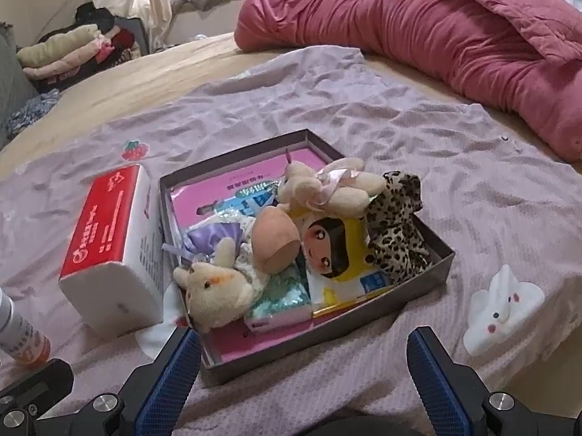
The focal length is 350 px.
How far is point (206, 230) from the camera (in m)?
0.285
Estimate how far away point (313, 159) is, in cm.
47.0
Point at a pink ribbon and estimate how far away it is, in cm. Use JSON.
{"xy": [327, 186], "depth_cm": 25.9}
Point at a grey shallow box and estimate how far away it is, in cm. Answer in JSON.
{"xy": [420, 285], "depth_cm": 27.9}
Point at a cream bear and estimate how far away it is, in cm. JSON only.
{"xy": [214, 285], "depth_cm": 25.0}
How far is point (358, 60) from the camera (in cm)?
80.0
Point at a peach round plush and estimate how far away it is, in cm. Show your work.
Pixel: (276, 240)
Endpoints: (271, 206), (279, 272)
Size in the image = sqrt((279 - 271)^2 + (272 - 206)^2) = 66 px
Real size ≈ 5.4 cm
Depth = focal length * real size / size in the image = 350 * 5.4 / 66 = 28.6 cm
